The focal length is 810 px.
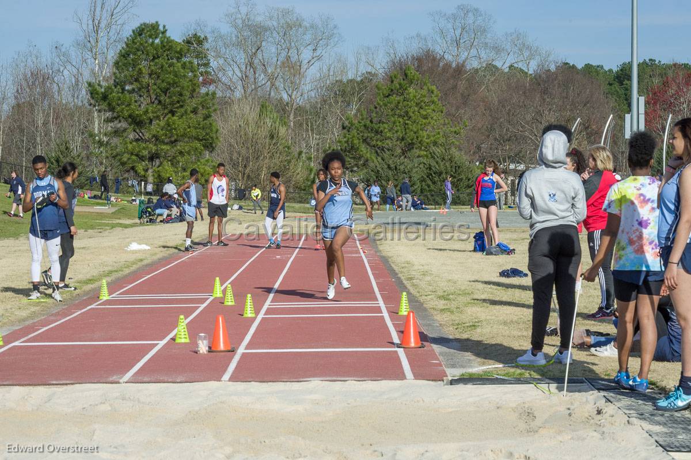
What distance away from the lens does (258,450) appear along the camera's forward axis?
5066 mm

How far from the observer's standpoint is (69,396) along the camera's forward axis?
644 cm

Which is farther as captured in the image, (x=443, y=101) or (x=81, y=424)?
(x=443, y=101)

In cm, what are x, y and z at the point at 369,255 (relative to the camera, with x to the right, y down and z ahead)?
(59, 64, 1988)

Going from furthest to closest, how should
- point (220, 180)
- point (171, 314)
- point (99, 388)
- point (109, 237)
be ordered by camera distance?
1. point (109, 237)
2. point (220, 180)
3. point (171, 314)
4. point (99, 388)

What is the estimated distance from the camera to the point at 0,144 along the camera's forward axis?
75.0m

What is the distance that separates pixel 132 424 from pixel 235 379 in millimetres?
1497

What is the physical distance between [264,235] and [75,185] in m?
31.8

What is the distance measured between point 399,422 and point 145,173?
166 feet

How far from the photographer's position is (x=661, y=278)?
617cm

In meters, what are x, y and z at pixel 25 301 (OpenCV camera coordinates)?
(-4.85, 1.08, 12.22)

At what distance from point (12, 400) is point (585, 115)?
69.3 metres

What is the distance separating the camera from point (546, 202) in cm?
739

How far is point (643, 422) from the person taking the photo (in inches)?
217

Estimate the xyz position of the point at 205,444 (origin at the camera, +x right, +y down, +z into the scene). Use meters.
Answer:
(-0.89, 1.37, 5.16)

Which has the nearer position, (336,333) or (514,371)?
(514,371)

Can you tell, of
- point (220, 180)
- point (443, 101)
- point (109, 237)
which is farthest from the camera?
point (443, 101)

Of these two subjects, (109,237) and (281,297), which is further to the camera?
(109,237)

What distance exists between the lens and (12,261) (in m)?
18.4

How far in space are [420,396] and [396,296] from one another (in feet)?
20.9

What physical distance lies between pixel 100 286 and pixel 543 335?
9255 millimetres

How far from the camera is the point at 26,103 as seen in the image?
78812 mm

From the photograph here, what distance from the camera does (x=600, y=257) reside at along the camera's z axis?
22.0 feet
